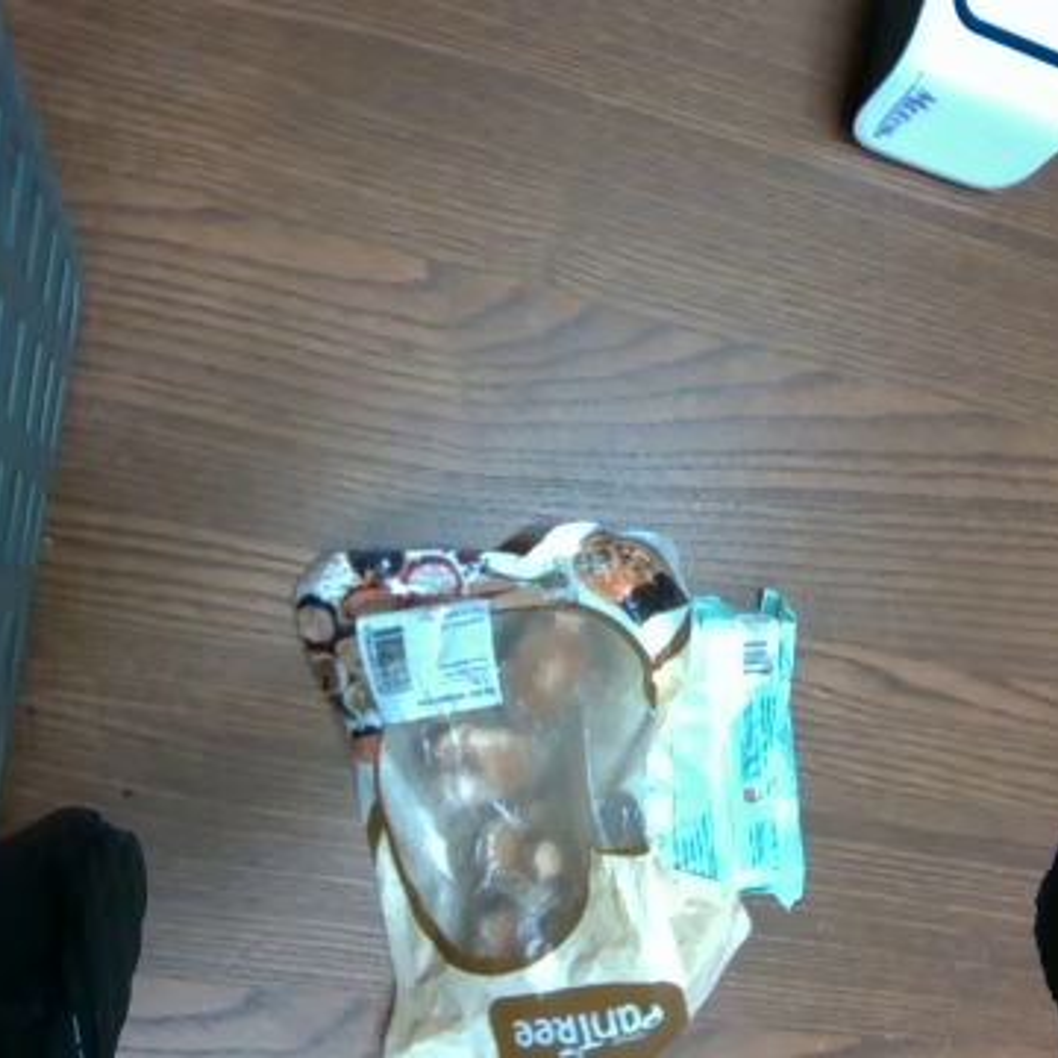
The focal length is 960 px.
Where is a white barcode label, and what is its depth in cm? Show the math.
Pixel: (424, 648)
Edges: (365, 672), (493, 653)
Size in the image = √((493 - 365)² + (672 - 653)²) = 129 px
Physical size ≈ 4.7 cm
Depth = focal length · physical size / size in the image = 960 · 4.7 / 129 = 35.0 cm
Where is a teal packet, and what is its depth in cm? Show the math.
Pixel: (727, 792)
Edges: (716, 596), (727, 881)
Size in the image = √((727 - 716)² + (881 - 596)²) = 285 px
Physical size ≈ 11.0 cm
Depth = focal length · physical size / size in the image = 960 · 11.0 / 285 = 37.1 cm
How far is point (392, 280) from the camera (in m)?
0.378
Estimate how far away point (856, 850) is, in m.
0.411
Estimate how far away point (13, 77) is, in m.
0.212
